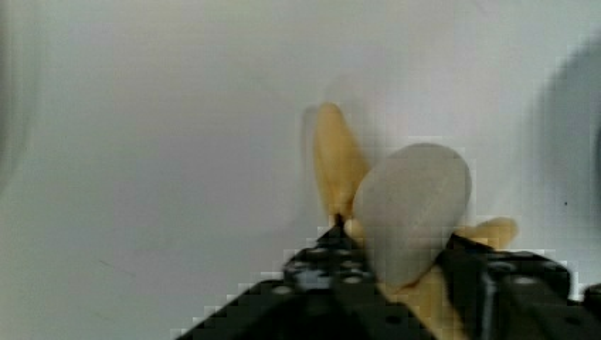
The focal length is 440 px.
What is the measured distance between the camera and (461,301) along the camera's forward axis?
143 mm

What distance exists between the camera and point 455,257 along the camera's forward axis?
14.6 centimetres

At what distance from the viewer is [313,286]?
11.2 centimetres

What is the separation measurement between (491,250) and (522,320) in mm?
37

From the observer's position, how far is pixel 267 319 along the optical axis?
3.82 inches

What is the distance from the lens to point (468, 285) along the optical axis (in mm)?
141

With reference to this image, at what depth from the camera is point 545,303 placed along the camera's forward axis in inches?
4.00

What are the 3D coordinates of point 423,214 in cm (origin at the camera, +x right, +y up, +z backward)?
(4.1, -1.7, -15.4)

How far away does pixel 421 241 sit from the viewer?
0.15 metres

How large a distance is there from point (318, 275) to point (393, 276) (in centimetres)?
4.1

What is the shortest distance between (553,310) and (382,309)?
0.126 feet

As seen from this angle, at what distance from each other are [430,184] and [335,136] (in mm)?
43

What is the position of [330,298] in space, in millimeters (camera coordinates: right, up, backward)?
(6, -32, -106)

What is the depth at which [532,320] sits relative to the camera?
0.326 feet

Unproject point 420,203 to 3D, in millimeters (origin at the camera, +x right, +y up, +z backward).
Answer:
(40, -14, -157)

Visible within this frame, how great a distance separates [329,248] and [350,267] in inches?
0.62

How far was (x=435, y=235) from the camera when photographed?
0.15m

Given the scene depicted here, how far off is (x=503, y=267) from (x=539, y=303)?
25 millimetres
